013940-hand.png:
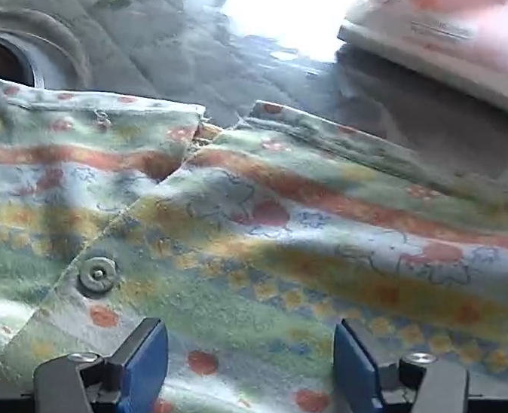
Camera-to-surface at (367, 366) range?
105 mm.
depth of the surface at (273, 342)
153 mm.
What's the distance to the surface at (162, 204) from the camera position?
196 mm.
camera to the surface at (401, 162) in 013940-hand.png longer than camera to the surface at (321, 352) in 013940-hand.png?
Yes.
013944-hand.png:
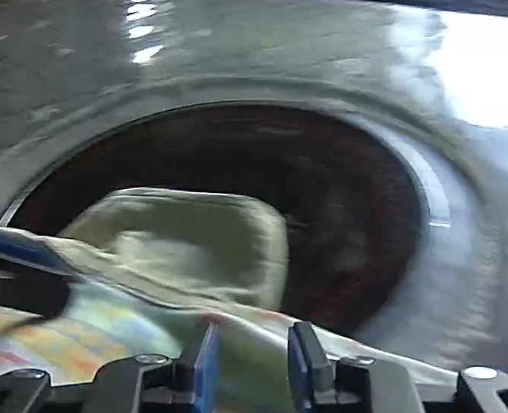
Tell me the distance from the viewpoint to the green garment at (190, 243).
236 mm.
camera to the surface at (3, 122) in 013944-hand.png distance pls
392 mm.
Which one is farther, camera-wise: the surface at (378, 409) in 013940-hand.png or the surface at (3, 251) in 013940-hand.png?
The surface at (3, 251) in 013940-hand.png.
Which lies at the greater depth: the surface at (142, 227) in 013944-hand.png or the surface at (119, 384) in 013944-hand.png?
The surface at (142, 227) in 013944-hand.png.
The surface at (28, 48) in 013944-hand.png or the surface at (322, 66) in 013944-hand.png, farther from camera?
The surface at (28, 48) in 013944-hand.png.
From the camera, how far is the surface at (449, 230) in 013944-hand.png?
242 mm.
